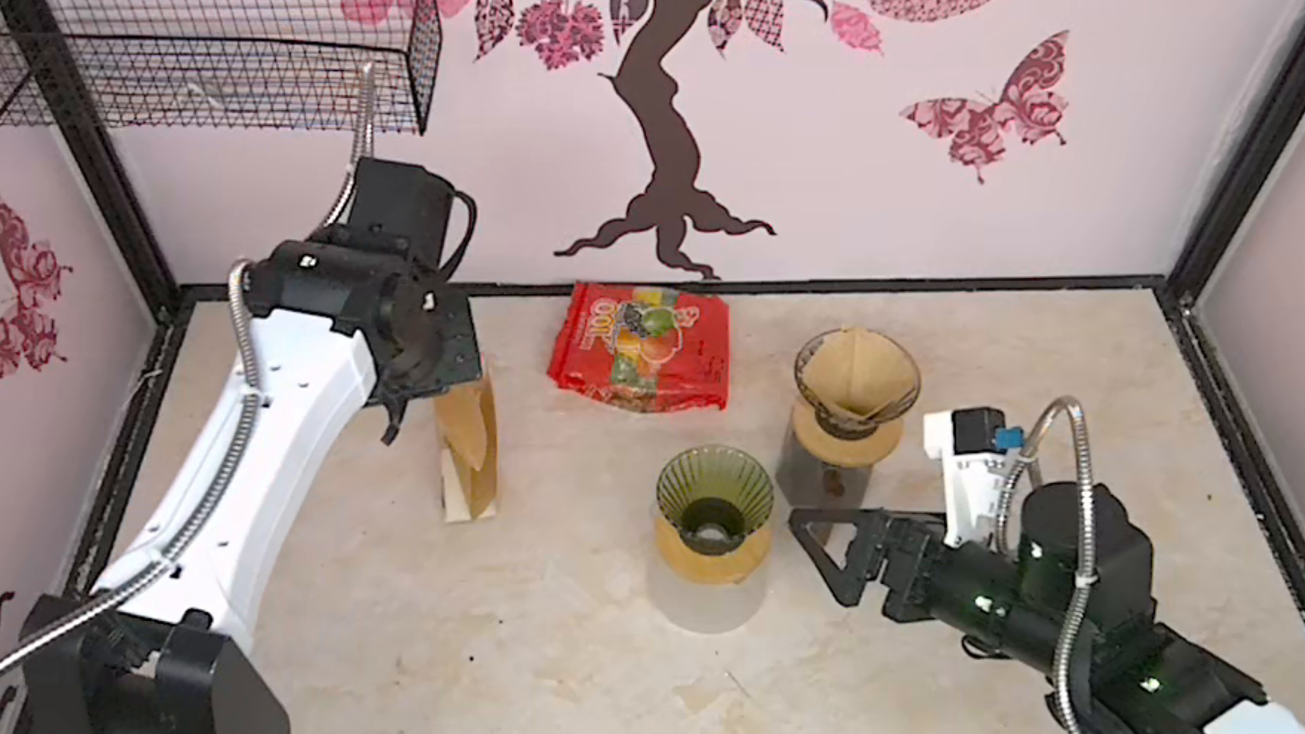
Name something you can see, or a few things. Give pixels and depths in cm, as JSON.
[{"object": "wooden dripper ring stand", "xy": [820, 442], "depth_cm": 96.7}, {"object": "brown paper coffee filter", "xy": [857, 370], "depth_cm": 97.8}, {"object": "black wire basket", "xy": [153, 17], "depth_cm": 96.9}, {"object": "red snack bag", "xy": [628, 346], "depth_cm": 111.7}]
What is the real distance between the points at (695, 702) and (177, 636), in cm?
55.4
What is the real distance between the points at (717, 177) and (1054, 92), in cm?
35.9
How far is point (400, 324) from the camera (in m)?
0.617
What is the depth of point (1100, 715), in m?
0.596
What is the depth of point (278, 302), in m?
0.577
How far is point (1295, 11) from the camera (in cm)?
103.8
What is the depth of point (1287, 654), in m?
0.956
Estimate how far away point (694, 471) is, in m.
0.915
